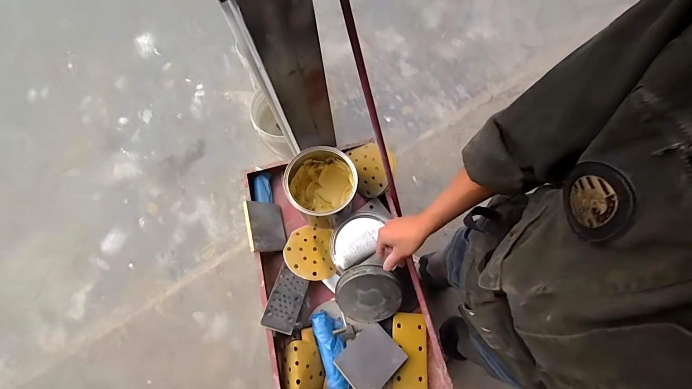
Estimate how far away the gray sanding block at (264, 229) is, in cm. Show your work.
Endpoints: (262, 202), (262, 252)
Physical size ~ 12.1 cm
Size in pixels = 252 - 202 = 50 px
Focal length ~ 300 px
Distance from the camera = focal length * physical size / size in pixels = 300 * 12.1 / 50 = 72.6 cm
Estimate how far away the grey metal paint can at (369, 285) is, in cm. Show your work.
Endpoints: (340, 309), (397, 277)
Physical size ~ 14.1 cm
Size in pixels = sqrt((397 - 340)**2 + (309 - 277)**2) = 65 px
Distance from the camera = focal length * physical size / size in pixels = 300 * 14.1 / 65 = 65.1 cm
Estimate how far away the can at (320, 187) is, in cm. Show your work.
Endpoints: (320, 145), (320, 227)
Physical size ~ 19.2 cm
Size in pixels = 227 - 145 = 82 px
Distance from the camera = focal length * physical size / size in pixels = 300 * 19.2 / 82 = 70.2 cm
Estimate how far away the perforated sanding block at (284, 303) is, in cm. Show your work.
Endpoints: (284, 263), (264, 326)
Physical size ~ 14.7 cm
Size in pixels = sqrt((284 - 264)**2 + (326 - 263)**2) = 66 px
Distance from the camera = focal length * physical size / size in pixels = 300 * 14.7 / 66 = 66.8 cm
